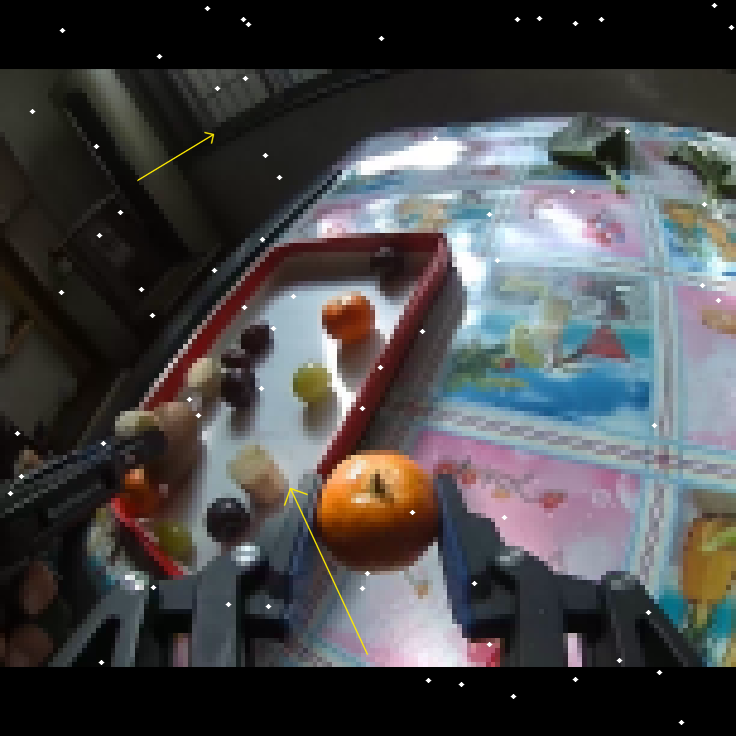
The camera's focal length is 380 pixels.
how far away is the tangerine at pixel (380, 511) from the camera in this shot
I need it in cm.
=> 9.6
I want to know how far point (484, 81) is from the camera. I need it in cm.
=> 92.8
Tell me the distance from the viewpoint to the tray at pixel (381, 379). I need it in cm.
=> 21.1
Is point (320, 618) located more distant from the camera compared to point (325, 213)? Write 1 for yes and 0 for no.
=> 0
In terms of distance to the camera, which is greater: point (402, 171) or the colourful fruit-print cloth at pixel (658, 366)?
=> point (402, 171)
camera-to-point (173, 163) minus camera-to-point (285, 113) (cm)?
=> 27.6
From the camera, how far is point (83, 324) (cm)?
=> 152.4
